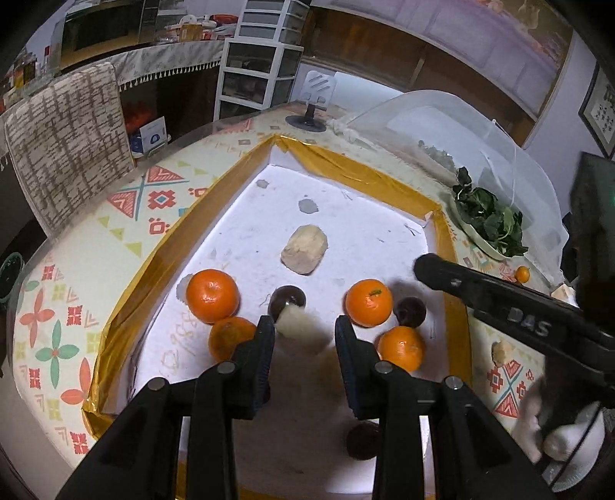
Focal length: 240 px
Q: how wide would u say the orange at (368, 302) is
Use inches.
A: approximately 1.4 inches
Q: Report the depth value at the orange at (368, 302). Use inches.
A: approximately 6.3 inches
